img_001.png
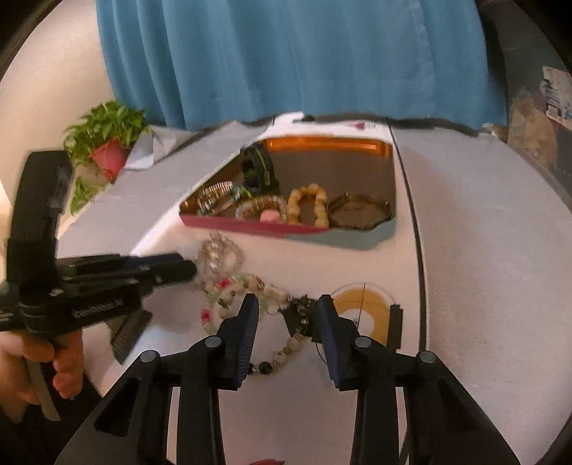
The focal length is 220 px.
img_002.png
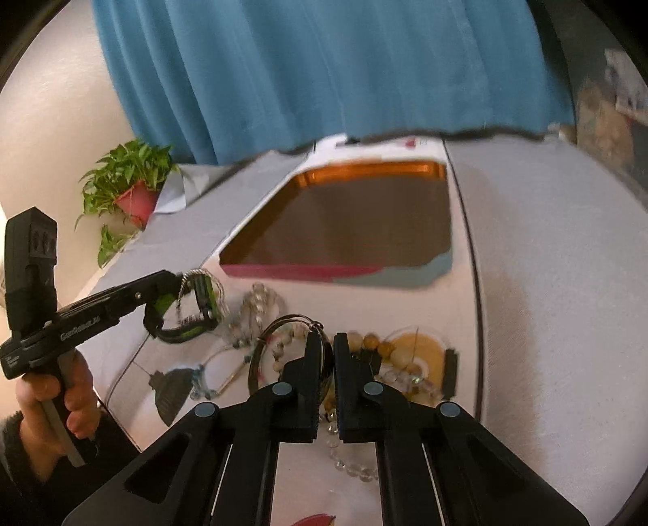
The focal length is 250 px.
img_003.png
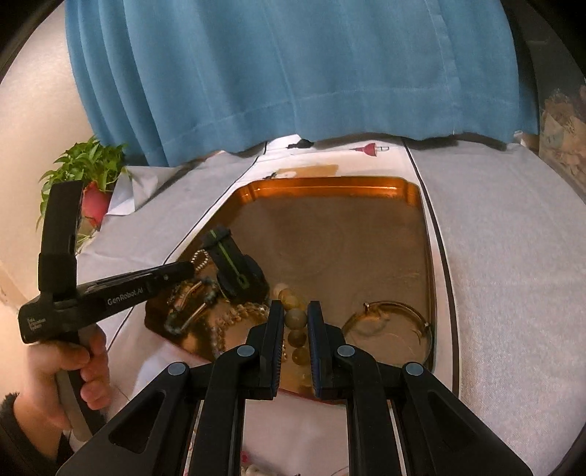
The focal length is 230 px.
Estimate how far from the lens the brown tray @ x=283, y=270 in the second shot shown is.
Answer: 8.7 inches
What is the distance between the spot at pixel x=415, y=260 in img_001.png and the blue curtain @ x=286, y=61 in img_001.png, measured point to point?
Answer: 23.2 inches
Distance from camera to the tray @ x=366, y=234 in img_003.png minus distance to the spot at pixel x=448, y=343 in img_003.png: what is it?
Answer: 4.0 inches
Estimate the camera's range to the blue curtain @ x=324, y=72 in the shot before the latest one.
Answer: 17.7 inches
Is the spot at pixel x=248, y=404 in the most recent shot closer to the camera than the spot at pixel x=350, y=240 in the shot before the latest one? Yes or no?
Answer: Yes
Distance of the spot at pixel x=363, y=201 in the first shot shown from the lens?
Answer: 8.5 inches
